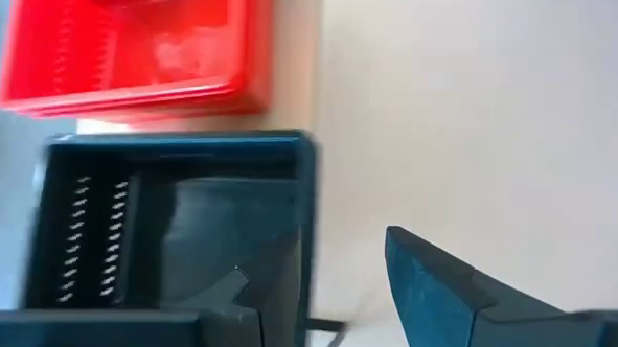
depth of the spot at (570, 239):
29.6 cm
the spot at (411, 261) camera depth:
8.2 cm
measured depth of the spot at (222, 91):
18.0 cm
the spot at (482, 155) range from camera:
32.9 cm
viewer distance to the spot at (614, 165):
29.5 cm
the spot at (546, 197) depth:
30.7 cm
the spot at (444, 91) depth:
34.9 cm
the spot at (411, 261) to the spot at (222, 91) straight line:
13.8 cm
